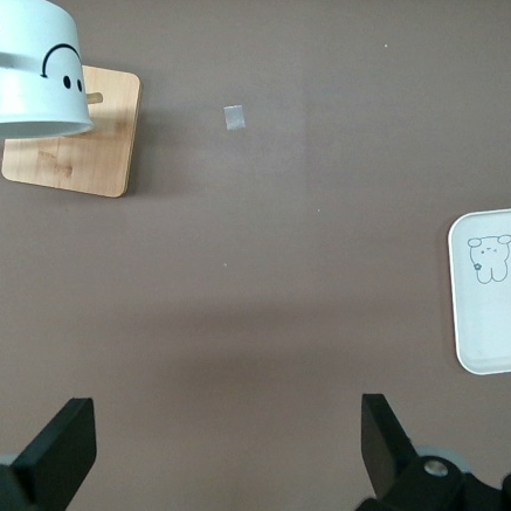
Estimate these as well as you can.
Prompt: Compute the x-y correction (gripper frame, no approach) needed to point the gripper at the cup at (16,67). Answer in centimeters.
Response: left by 15.1, up by 16.1

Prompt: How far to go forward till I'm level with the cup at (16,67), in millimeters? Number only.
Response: 148

